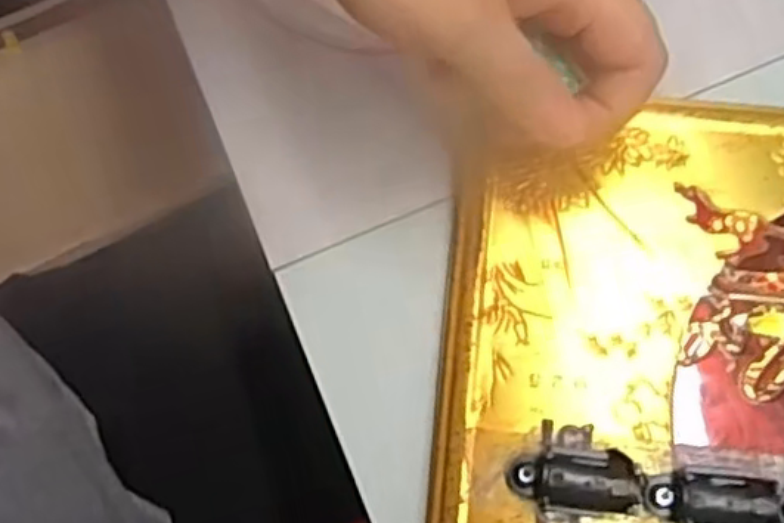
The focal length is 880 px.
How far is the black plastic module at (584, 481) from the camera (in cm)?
25.0
